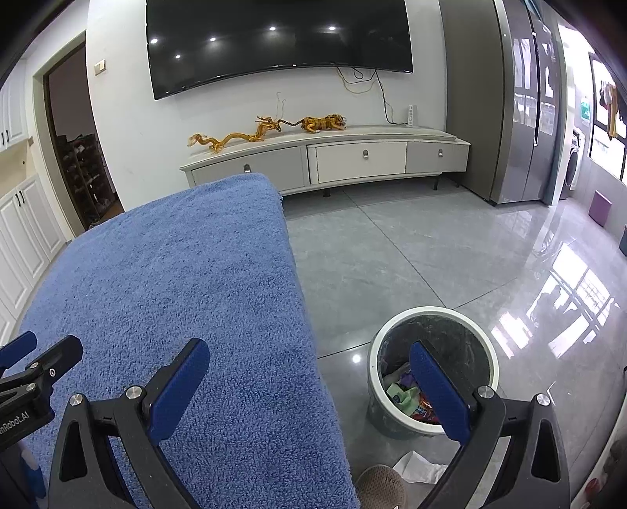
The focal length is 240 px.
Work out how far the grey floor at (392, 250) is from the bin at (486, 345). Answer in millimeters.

Looks like 695mm.

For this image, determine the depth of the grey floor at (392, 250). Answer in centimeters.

Maybe 101cm.

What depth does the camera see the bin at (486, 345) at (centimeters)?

I'd estimate 35cm.

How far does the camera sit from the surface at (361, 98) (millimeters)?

1213mm from the camera.

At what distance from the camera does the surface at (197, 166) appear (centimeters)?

99cm.

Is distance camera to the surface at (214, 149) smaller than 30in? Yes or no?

No.

